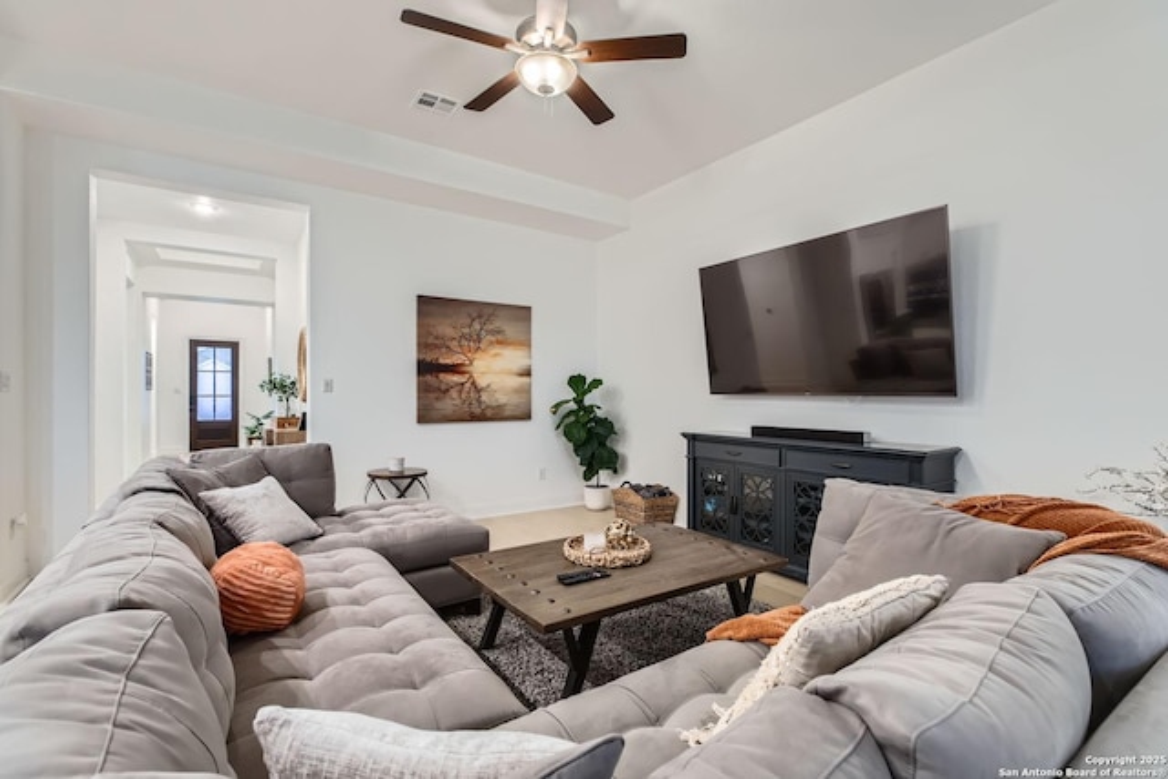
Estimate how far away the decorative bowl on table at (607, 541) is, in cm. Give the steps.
Opposite edges: (572, 563), (642, 536)
True span ≈ 33.2 cm
Apparent span = sqrt((642 - 572)^2 + (563 - 536)^2) = 75 px
Focal length ≈ 530 px
Depth = focal length * true span / apparent span = 530 * 33.2 / 75 = 234.6 cm
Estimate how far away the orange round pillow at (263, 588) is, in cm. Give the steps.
Opposite edges: (211, 576), (305, 577)
True span ≈ 29.3 cm
Apparent span = sqrt((305 - 211)^2 + (577 - 576)^2) = 94 px
Depth = focal length * true span / apparent span = 530 * 29.3 / 94 = 165.2 cm
